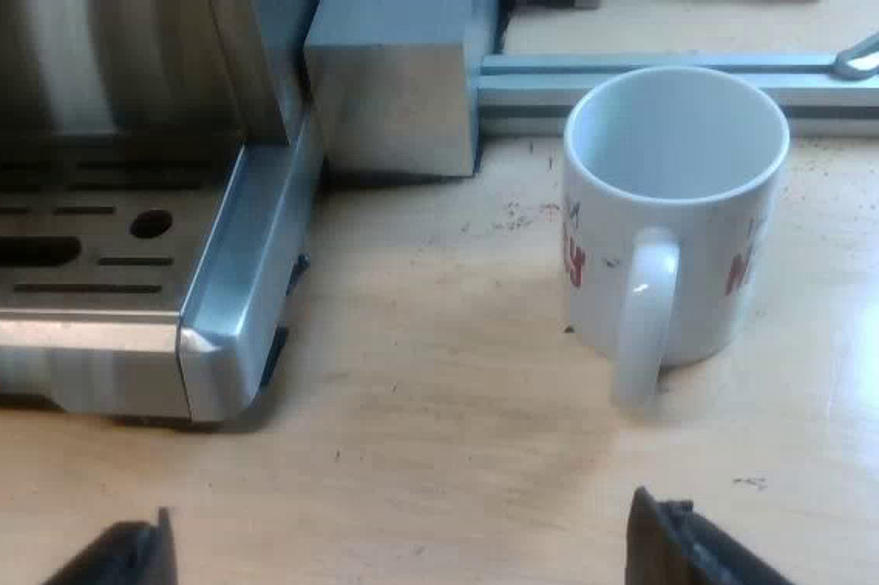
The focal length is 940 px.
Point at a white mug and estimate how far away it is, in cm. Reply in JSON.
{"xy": [678, 185], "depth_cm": 41.7}
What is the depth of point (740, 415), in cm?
38.5
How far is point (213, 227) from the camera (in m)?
0.410
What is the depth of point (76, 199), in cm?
43.6
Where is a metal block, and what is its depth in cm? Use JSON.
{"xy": [391, 85], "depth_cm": 46.0}
